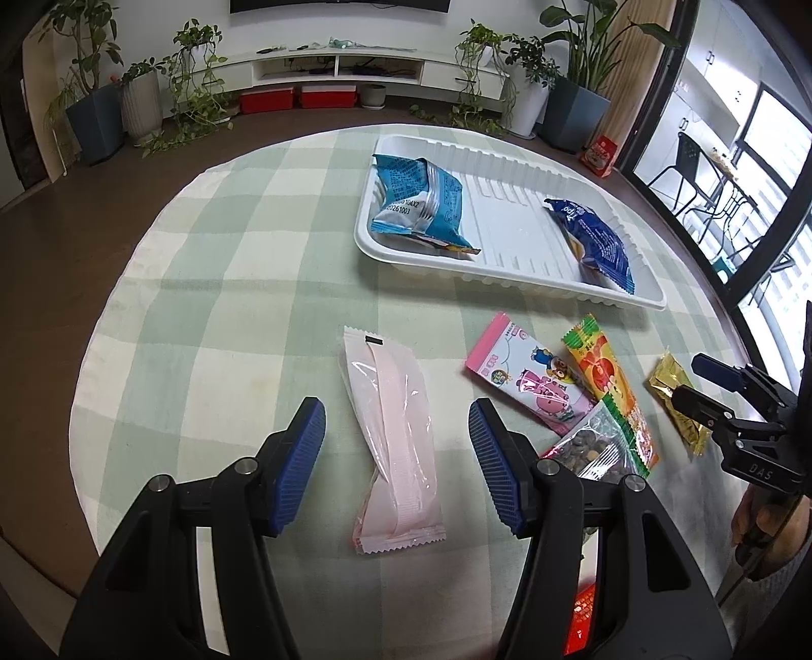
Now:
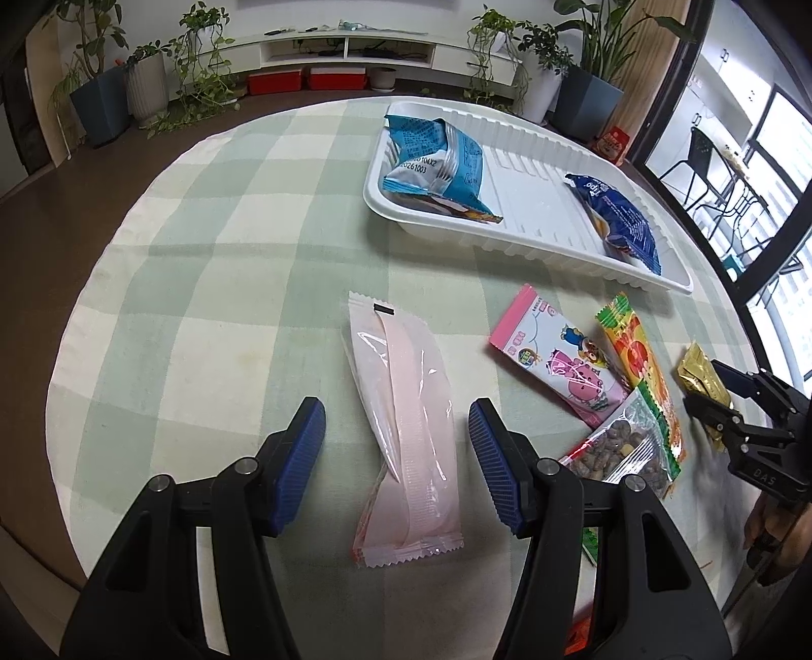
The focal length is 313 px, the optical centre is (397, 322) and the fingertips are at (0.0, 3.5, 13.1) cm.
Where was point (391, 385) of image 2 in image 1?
[381, 405]
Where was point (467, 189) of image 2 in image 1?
[447, 226]
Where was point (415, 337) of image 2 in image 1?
[400, 364]
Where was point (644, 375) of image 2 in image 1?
[610, 389]
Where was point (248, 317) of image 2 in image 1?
[256, 347]
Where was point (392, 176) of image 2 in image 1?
[379, 218]
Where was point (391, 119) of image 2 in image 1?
[378, 158]
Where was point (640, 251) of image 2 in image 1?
[612, 271]
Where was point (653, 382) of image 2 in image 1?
[620, 394]
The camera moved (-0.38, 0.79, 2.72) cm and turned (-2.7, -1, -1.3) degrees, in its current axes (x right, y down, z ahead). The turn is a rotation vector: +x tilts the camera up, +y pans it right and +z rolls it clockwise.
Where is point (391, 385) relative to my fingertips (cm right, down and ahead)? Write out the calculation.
In image 1: (381, 405)
Lens distortion: small
With the camera's turn undone = (381, 405) rotated by (2.7, 1, 1.3) degrees = (385, 389)
Shift in x = 385 - 391 = -6 px, too small to triangulate
Depth ~ 11.8 cm
Right of the camera = (x - centre x) * depth / focal length = (391 - 397) * 11.8 / 313 = -0.2 cm
Down from the camera = (y - centre y) * depth / focal length = (385 - 322) * 11.8 / 313 = 2.4 cm
From the fingertips = (right, down, depth) - fingertips = (-0.2, 2.4, 11.8) - (0.0, 3.5, 13.1) = (-0.2, -1.1, -1.3) cm
Between the fingers? maybe
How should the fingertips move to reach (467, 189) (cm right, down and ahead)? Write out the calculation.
In image 1: (447, 226)
Lens distortion: too large to triangulate
Depth ~ 18.9 cm
Right of the camera ~ 4.7 cm
Down from the camera ~ -8.8 cm
From the fingertips = (right, down, depth) - fingertips = (4.7, -8.8, 18.9) - (0.0, 3.5, 13.1) = (4.7, -12.3, 5.8) cm
Between the fingers? no
